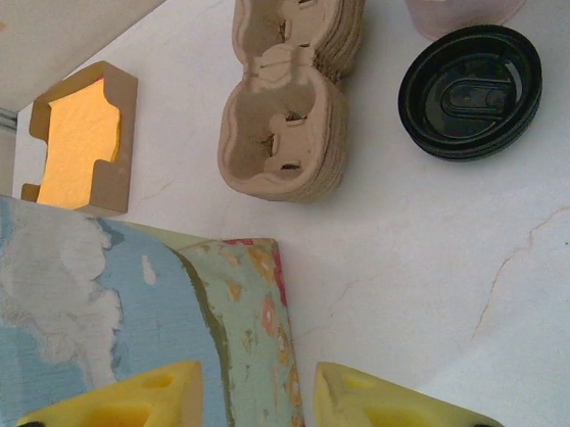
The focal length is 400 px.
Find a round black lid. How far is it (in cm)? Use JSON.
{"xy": [471, 92], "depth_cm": 29.1}
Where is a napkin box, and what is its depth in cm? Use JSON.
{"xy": [82, 135], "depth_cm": 61.5}
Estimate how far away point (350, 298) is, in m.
0.351
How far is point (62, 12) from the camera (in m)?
0.626
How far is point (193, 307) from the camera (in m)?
0.261
